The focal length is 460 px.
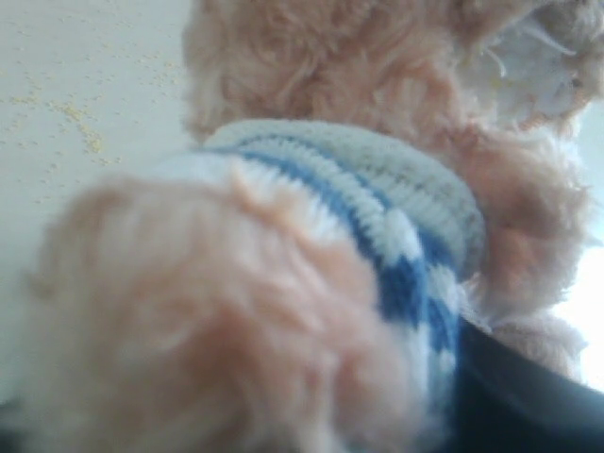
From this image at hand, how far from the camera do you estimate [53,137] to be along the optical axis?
0.302 meters

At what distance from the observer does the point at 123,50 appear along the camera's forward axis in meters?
0.367

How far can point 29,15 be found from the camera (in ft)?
1.107

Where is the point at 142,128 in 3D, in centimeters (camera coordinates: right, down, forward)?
(-11.5, -5.6, 33.9)

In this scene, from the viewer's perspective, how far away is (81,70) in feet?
1.106

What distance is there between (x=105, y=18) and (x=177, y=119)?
102 mm

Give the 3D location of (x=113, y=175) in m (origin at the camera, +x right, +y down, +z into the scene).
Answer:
(-0.124, -0.020, 0.310)

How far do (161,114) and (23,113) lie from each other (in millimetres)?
91

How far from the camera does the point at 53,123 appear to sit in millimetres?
306

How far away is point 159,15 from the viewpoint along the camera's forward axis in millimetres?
410

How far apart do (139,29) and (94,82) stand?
77mm

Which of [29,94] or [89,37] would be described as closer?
[29,94]

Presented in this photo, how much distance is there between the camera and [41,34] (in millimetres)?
335

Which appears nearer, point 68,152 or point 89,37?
point 68,152

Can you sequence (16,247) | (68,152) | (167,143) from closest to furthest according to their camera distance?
(16,247), (68,152), (167,143)

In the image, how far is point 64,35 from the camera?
344mm

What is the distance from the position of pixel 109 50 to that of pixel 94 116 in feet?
0.220

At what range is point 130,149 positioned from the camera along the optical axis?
0.326 metres

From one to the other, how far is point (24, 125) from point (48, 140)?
0.053 feet

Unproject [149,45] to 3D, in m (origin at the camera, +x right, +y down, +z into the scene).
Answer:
(-0.124, -0.132, 0.385)

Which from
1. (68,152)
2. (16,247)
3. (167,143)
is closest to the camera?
(16,247)
